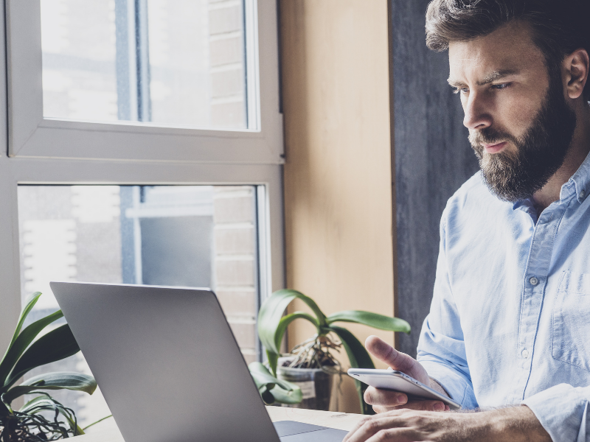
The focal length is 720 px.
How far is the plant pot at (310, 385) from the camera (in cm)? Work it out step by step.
Opposite edges: (277, 376), (340, 376)
Physical size ≈ 18.0 cm
Size in the image = 340 - 277 = 63 px
Distance from the camera = focal length × physical size / size in the image = 720 × 18.0 / 63 = 205.7 cm
